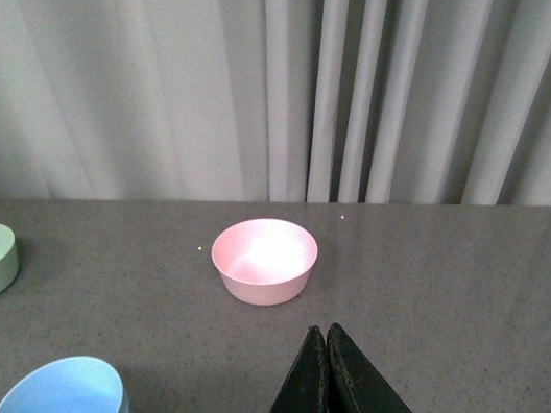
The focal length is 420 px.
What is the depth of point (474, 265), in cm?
53.1
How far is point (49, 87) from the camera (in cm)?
55.7
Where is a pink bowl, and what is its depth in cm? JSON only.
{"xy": [263, 258], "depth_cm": 53.1}
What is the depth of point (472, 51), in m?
0.501
